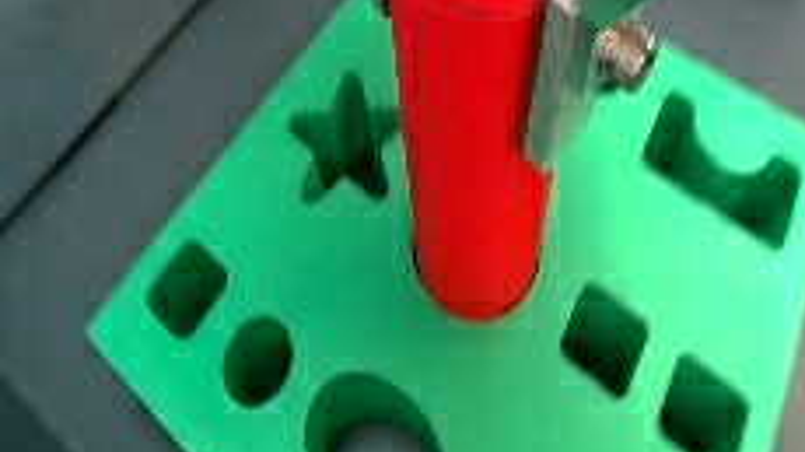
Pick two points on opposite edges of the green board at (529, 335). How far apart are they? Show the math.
Actual span ≈ 24.6 cm
Edges: (155, 244), (780, 397)
Span in the image = √((780 − 155)² + (397 − 244)²) = 643 px
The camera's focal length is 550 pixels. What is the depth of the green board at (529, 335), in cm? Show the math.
Distance = focal length × actual span / span in the image = 550 × 24.6 / 643 = 21.0 cm
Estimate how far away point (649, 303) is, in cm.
21.2
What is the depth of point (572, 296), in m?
0.214
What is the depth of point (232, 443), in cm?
19.3
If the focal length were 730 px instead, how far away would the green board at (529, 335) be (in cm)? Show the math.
Distance = focal length × actual span / span in the image = 730 × 24.6 / 643 = 27.9 cm
